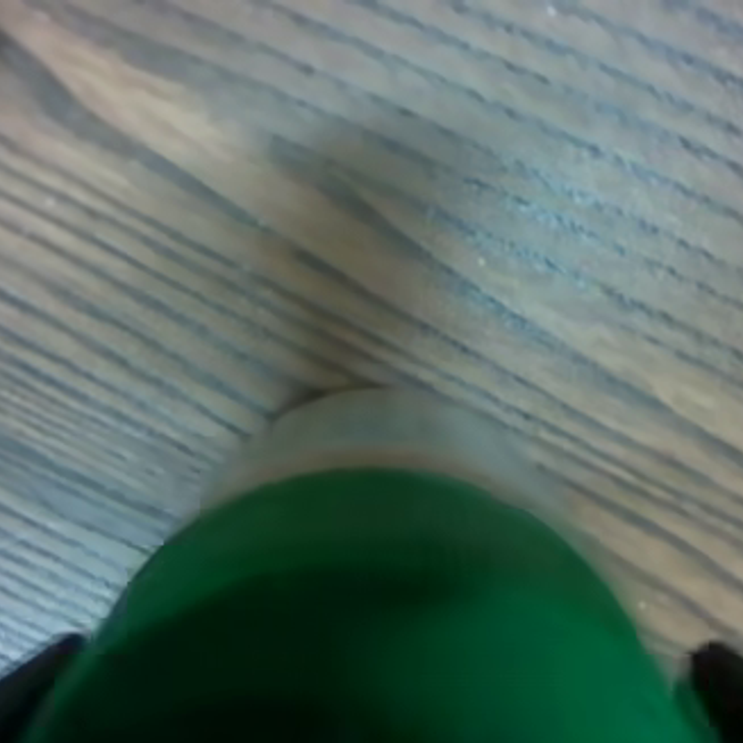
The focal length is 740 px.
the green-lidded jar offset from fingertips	4 millimetres left, 25 millimetres up, 23 millimetres back.
